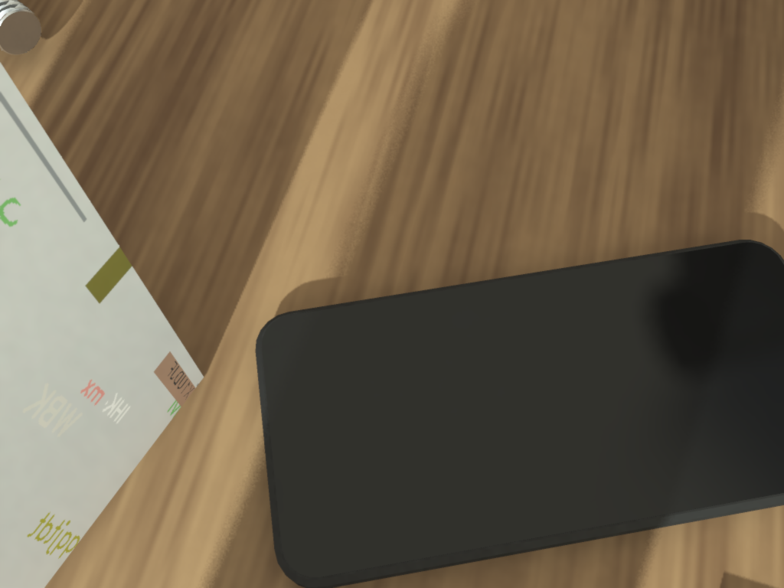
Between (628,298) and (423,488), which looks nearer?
(423,488)

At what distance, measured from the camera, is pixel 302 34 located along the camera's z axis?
0.273 meters

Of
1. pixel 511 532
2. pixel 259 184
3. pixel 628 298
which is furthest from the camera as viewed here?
pixel 259 184

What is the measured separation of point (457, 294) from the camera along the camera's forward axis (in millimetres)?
215

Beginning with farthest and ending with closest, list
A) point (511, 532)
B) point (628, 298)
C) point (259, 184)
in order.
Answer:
point (259, 184)
point (628, 298)
point (511, 532)

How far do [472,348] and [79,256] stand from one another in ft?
0.346

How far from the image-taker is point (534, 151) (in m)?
0.247

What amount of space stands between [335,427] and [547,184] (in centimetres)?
10.3

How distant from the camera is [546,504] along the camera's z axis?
0.188 m

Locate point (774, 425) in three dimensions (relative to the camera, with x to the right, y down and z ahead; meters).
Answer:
(0.098, 0.034, 0.196)

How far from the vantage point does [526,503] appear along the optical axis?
0.188m

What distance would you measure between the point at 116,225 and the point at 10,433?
103 millimetres

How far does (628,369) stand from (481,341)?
0.039m

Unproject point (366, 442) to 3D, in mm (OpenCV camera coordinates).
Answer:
(-7, 38, 196)

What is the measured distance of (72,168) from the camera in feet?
0.812

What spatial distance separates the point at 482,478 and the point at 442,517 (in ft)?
0.046

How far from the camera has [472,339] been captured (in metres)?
0.208

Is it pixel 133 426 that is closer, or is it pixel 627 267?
pixel 133 426

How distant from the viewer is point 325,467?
0.193m

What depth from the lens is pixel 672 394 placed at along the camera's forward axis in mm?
200

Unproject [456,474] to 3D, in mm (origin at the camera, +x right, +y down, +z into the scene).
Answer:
(16, 45, 191)

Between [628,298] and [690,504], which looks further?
[628,298]

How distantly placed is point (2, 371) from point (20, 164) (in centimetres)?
4.1
